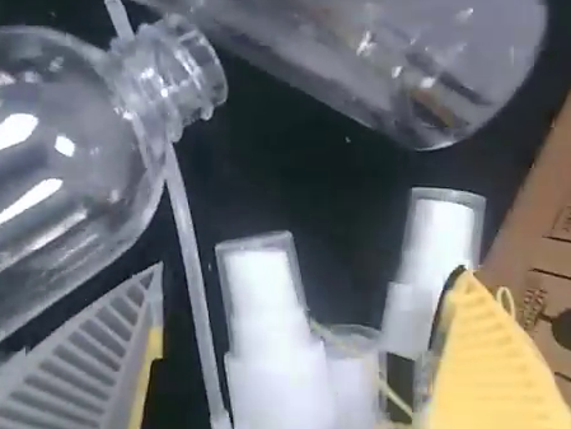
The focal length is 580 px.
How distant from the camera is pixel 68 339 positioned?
98 mm

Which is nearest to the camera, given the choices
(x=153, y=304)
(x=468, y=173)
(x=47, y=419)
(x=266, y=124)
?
(x=47, y=419)

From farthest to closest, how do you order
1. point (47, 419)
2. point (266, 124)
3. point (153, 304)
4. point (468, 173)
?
point (468, 173) > point (266, 124) > point (153, 304) > point (47, 419)

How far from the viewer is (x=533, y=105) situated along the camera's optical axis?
0.18 meters

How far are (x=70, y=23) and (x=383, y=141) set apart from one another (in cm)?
8.3

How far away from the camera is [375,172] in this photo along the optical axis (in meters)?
0.15

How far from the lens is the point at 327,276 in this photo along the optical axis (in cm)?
15.1

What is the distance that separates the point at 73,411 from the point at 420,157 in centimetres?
11.1

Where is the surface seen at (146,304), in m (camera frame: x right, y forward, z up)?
(-0.027, 0.112, -0.018)

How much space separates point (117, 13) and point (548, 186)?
12.4 centimetres

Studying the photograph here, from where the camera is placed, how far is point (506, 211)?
0.18 metres

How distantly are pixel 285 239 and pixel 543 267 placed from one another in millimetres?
69

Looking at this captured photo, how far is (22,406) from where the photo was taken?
0.08 m

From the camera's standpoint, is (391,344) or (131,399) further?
(391,344)

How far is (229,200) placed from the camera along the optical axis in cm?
13.7

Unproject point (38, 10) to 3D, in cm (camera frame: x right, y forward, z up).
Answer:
(-5.1, 11.5, 4.2)

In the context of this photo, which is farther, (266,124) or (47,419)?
(266,124)

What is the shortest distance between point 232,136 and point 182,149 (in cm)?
1.2

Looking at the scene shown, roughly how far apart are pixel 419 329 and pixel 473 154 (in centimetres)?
5.3

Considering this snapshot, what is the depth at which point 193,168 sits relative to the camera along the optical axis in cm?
13.2

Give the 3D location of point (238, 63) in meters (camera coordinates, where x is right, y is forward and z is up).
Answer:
(-0.011, 0.135, 0.036)

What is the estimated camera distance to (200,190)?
0.13 m

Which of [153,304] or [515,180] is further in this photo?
[515,180]
